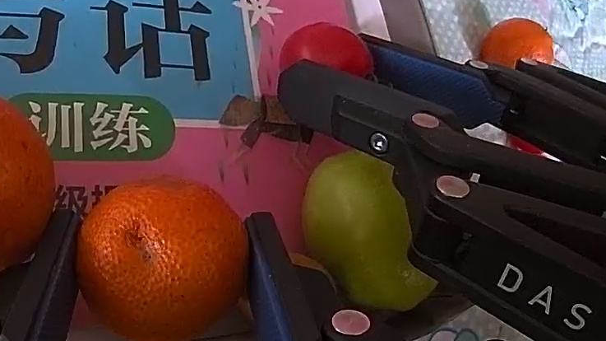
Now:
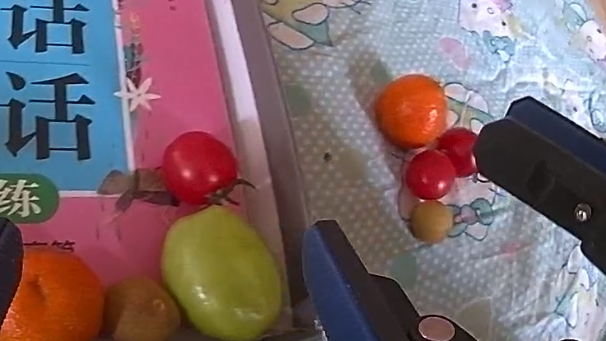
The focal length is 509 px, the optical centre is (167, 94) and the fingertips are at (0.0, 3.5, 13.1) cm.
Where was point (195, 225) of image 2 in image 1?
[350, 165]
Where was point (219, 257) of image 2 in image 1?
[380, 206]
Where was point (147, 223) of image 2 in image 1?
[277, 163]
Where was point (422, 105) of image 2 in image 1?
[531, 52]
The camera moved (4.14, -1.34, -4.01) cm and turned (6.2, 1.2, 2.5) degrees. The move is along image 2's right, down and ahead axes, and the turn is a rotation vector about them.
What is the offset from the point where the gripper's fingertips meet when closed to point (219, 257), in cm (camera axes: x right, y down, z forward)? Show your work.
In image 1: (380, 206)
Lens distortion: too large to triangulate
Estimated depth ≈ 16.2 cm
Right of the camera ≈ 1.7 cm
Down from the camera ≈ 5.4 cm
From the fingertips = (right, down, depth) − fingertips = (1.7, 5.4, 16.2) − (0.0, 3.5, 13.1) = (1.7, 1.9, 3.1) cm
If I closed now, would that point be between the fingertips? no
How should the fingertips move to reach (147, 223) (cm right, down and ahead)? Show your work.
In image 1: (277, 163)
Lens distortion: small
Without the rotation = (277, 163) rotated by (-6.2, -1.2, -2.5) degrees = (272, 215)
Parallax in x = 272 − 147 = 125 px
Pixels from centre = 272 − 167 = 105 px
Depth = (focal length × move right − pixels from centre × move ahead) / parallax = (509 × 4.14 − 105 × (-4.01)) / 125 = (2107.26 − (-421.05)) / 125 = 2528.31 / 125 = 20.2 cm
Right of the camera = (x − centre x) × depth / focal length = (147 − 167) × 20.2 / 509 = -0.8 cm
Down from the camera = (y − centre y) × depth / focal length = (223 − 94) × 20.2 / 509 = 5.1 cm
From the fingertips = (right, down, depth) − fingertips = (-0.8, 5.1, 20.2) − (0.0, 3.5, 13.1) = (-0.8, 1.6, 7.1) cm
If I closed now, would that point be between the fingertips? no
